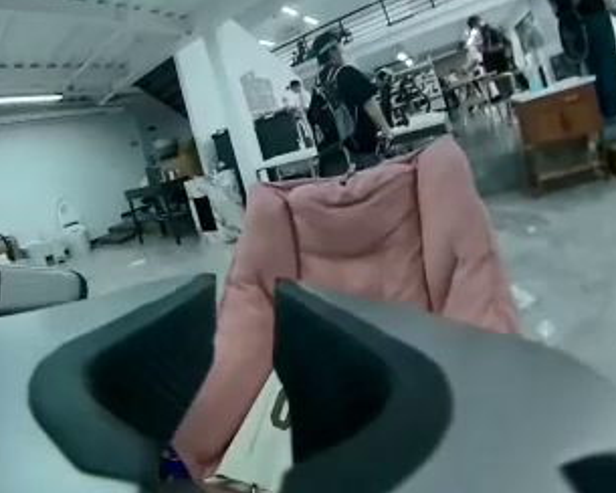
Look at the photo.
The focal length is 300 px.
(1) Where along the depth axis is the seat @ 372,231, counting from the camera?
Solution: 2.7 ft
(2) depth of the spot at pixel 25,138
Solution: 10.5 ft
(3) Guess how far the spot at pixel 239,201 is from the lens.
Solution: 11.4 ft
